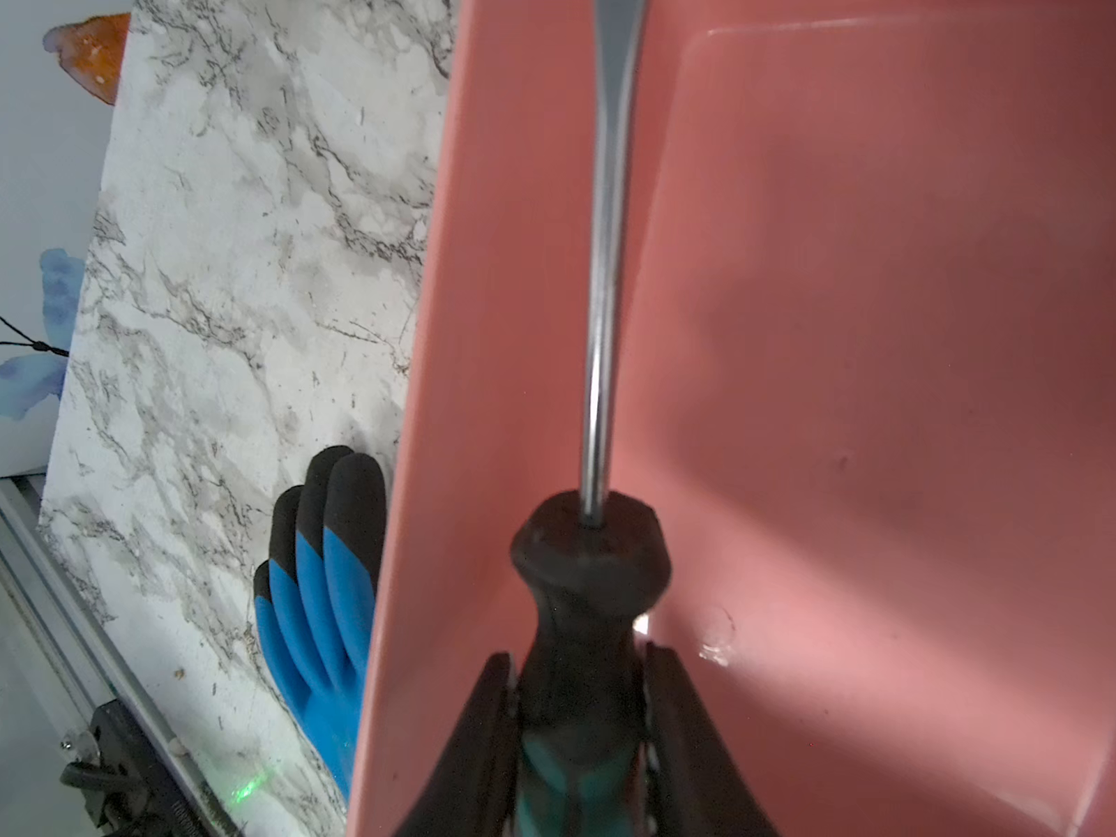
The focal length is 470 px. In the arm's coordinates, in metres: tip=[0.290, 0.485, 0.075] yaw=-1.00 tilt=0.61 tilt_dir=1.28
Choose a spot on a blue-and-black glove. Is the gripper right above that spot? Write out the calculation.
Blue-and-black glove: at (324, 581)
Spot straight below the gripper: (570, 683)
Offset right in the image ≈ -0.108 m
Offset up in the image ≈ -0.005 m (measured in the arm's xy plane; from this camera angle, the point appears above the landing spot)
Image right, in the arm's axes = (cos(yaw), sin(yaw)) = (cos(-1.00), sin(-1.00)) = (0.540, -0.841)
Image up, in the arm's axes = (-sin(yaw), cos(yaw)) = (0.841, 0.540)
Move = offset right × image right + offset up × image up = -0.108 × (0.540, -0.841) + (-0.005) × (0.841, 0.540) = (-0.063, 0.088) m
Target = tip + move = (0.290, 0.485) + (-0.063, 0.088) = (0.227, 0.573) m
Length of the move = √((-0.063)² + 0.088²) = 0.108 m
Lined up (within 0.02 m)? 0.108 ≥ 0.02, so no
